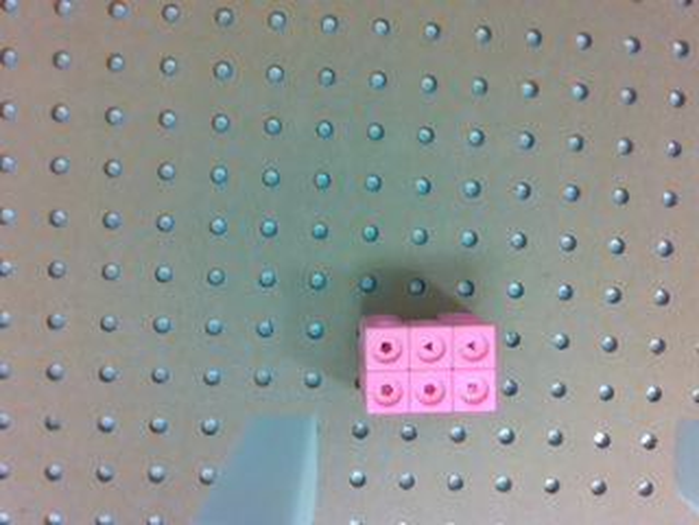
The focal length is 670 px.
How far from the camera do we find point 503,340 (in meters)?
0.344

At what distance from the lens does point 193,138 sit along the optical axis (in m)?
0.328

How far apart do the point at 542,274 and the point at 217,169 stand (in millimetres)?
172

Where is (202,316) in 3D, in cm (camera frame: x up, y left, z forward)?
(-2.7, 7.4, 33.4)

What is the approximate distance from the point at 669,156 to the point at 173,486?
30.1 centimetres

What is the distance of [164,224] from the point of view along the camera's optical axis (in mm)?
331

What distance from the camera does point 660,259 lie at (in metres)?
0.347

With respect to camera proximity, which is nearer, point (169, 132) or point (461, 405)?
point (461, 405)

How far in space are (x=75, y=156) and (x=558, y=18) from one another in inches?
9.68

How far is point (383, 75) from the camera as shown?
0.332 m

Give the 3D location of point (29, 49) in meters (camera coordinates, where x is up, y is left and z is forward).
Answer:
(0.101, 0.153, 0.321)

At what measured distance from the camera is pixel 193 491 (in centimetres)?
34.0

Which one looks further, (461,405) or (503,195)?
(503,195)

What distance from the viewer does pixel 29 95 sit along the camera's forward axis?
0.323 m

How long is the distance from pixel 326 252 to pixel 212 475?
0.127m

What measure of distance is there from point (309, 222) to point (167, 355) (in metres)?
0.097

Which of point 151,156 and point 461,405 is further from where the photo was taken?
point 151,156

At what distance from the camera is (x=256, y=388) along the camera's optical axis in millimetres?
338

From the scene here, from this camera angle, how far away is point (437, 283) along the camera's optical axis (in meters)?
0.339

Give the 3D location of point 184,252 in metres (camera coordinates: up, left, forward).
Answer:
(0.004, 0.082, 0.331)

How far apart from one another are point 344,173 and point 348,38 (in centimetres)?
6.6
